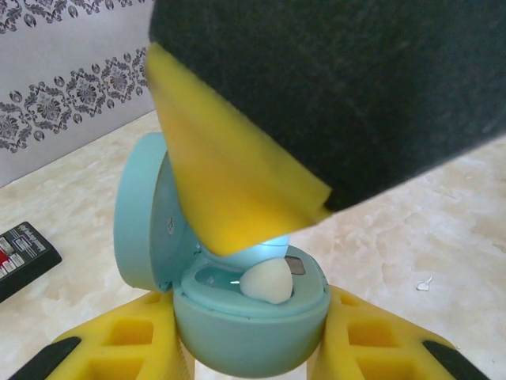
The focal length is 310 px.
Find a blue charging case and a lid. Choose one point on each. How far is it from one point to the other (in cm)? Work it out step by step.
Blue charging case: pixel (241, 336), depth ≈ 6.2 cm
Lid: pixel (155, 241), depth ≈ 6.5 cm
Offset across the image ≈ 2.6 cm
Depth offset = 6.5 - 6.2 = 0.3 cm
Straight-line distance = √(offset across the image² + depth offset²) = √(2.6² + 0.3²) = 2.6 cm
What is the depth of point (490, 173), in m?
0.308
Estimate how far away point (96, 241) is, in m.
0.302
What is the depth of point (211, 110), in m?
0.038
